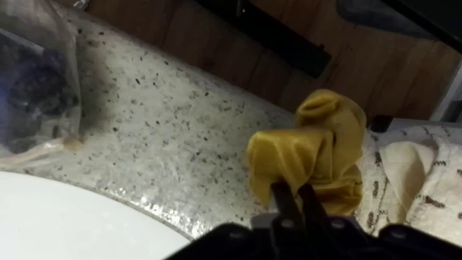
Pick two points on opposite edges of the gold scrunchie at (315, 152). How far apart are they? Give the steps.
Actual span ≈ 5.2 cm
Opposite edges: (247, 148), (362, 154)
Span in the image = √((362 − 247)² + (154 − 148)²) = 115 px
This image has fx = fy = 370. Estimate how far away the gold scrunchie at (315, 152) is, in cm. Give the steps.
Distance from the camera = focal length × actual span ÷ span in the image = 370 × 5.2 ÷ 115 = 16.7 cm
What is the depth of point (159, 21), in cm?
102.5
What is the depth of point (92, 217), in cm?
24.8
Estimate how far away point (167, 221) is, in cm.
24.4
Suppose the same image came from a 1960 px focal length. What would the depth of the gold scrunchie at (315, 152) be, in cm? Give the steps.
Distance from the camera = focal length × actual span ÷ span in the image = 1960 × 5.2 ÷ 115 = 88.6 cm
